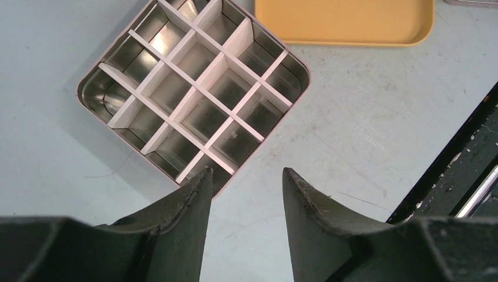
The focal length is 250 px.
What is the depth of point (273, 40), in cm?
26.8
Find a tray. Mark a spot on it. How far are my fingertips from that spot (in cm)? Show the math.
Where the fingertips would meet: pixel (246, 171), depth ≈ 14.9 cm
Tray: pixel (194, 83), depth ≈ 25.9 cm
Forward = object depth - fingertip depth = 25.9 - 14.9 = 11.0 cm
Right of the fingertips ≈ -5.5 cm
Down from the fingertips ≈ -7.7 cm
Straight-line distance = √(forward² + right² + down²) = √(11.0² + (-5.5)² + (-7.7)²) = 14.5 cm
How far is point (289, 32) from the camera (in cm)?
31.4
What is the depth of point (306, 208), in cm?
8.5
